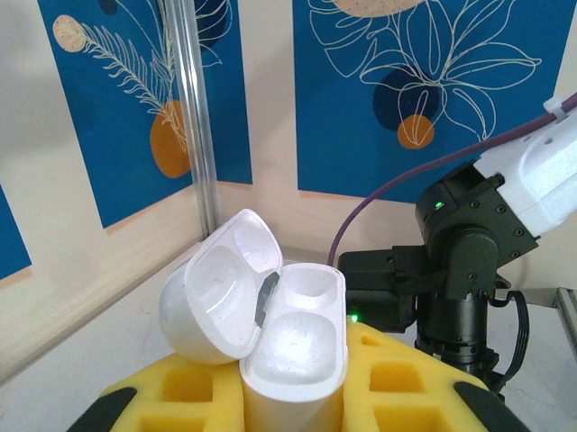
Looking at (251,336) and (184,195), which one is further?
(184,195)

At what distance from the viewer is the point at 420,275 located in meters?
0.273

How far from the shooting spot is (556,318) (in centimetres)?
54.6

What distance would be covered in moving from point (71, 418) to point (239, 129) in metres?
0.573

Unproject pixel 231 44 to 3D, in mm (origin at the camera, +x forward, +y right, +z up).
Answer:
(701, -116, 338)

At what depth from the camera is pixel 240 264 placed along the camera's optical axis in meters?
0.087

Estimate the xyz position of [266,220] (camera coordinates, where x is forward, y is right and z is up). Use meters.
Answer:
(0.831, -0.054, -0.014)

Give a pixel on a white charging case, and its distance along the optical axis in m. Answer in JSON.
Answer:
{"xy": [293, 346], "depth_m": 0.070}

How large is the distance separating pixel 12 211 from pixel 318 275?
54.9cm

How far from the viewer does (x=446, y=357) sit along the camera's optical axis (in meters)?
0.286

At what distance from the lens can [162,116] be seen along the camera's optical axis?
72.0 centimetres

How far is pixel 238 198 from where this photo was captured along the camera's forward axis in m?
0.843

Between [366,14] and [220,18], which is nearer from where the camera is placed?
[366,14]

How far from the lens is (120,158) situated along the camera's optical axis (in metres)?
0.638

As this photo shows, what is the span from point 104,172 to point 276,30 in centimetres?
40.3

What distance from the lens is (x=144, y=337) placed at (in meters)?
0.550

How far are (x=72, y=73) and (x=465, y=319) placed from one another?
2.016 ft
